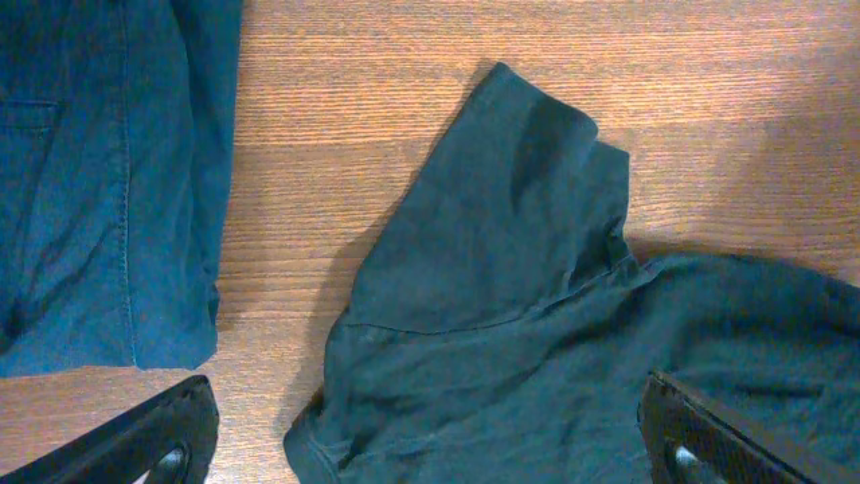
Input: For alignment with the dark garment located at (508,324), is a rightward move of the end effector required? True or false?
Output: True.
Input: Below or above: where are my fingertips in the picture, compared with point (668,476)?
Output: Above.
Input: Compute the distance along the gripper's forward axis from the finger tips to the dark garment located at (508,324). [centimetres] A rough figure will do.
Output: About 15 centimetres.
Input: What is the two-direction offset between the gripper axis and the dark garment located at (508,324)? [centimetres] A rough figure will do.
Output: 5 centimetres to the right, 9 centimetres down.
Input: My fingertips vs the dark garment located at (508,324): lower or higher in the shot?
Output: Lower.
